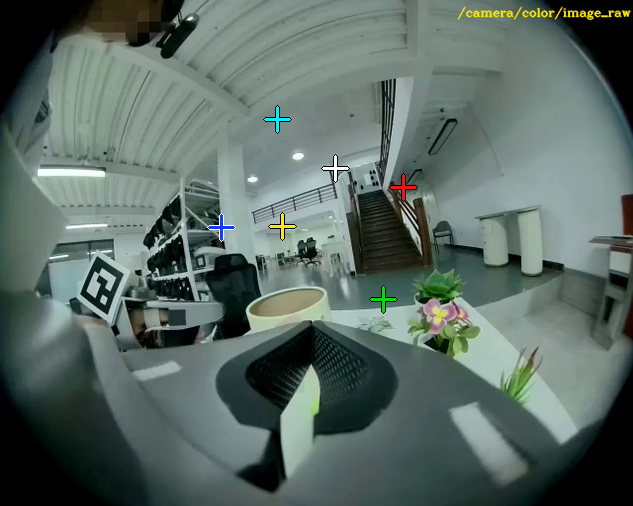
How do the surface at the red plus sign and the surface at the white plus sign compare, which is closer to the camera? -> The surface at the red plus sign
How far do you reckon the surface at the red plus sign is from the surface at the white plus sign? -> Around 9.5 feet
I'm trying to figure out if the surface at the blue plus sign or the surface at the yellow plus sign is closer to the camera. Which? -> The surface at the blue plus sign
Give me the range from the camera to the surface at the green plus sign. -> Around 5.4 feet
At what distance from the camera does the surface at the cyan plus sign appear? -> Around 4.9 feet
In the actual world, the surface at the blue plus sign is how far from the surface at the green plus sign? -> Around 7.0 feet
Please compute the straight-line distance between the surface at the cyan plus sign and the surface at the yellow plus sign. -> Around 16.4 feet
